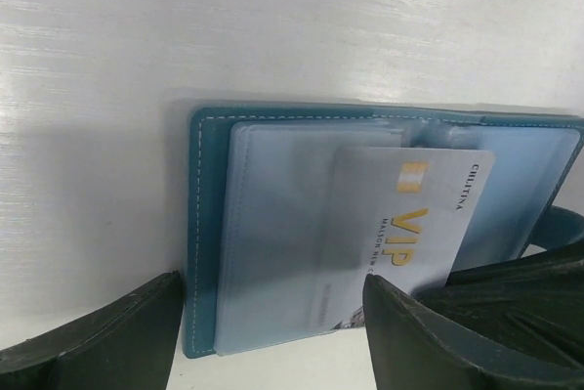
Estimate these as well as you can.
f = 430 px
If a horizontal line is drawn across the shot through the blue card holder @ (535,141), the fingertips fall below it.
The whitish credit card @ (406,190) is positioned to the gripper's right.
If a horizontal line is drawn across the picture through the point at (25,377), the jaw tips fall above it.
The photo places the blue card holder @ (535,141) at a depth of 6 in.
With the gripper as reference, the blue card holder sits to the right.
